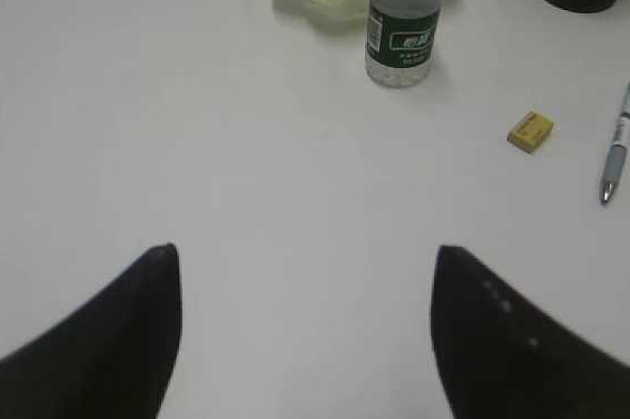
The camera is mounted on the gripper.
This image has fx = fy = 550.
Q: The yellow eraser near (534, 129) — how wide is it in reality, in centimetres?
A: 2.3 cm.
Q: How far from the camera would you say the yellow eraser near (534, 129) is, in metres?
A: 0.444 m.
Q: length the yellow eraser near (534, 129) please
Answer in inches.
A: 1.3 in.
